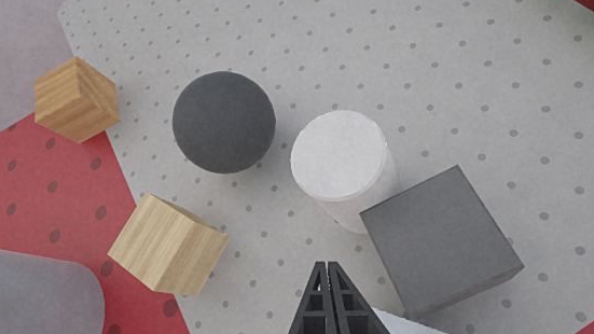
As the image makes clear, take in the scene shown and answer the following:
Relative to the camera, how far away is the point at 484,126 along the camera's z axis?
0.667 ft

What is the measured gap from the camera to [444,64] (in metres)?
0.223

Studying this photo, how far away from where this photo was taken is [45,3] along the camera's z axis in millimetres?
586

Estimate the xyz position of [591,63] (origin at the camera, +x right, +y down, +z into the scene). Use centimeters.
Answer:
(14.4, -5.1, 19.6)

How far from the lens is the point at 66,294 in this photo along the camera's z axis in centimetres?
22.3

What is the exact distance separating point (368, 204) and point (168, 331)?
5.53 inches

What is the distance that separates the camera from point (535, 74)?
0.204 meters

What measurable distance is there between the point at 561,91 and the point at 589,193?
5.2 centimetres

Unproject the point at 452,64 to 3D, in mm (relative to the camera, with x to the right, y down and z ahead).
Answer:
(85, -57, 222)

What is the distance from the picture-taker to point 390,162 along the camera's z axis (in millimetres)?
161

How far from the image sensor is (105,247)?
0.854ft

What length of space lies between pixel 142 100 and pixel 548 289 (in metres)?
0.272

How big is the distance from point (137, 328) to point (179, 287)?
49mm

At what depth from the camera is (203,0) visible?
0.313m

